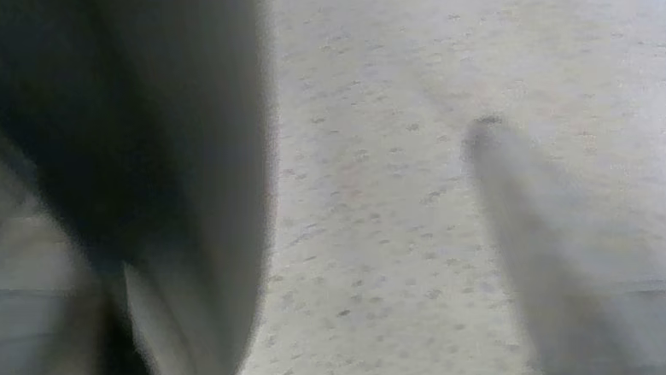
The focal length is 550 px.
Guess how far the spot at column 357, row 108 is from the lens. 23.9 centimetres.
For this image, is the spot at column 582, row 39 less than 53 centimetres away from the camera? Yes.
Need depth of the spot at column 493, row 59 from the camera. 26.4 centimetres.
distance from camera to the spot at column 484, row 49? 26.6 centimetres.
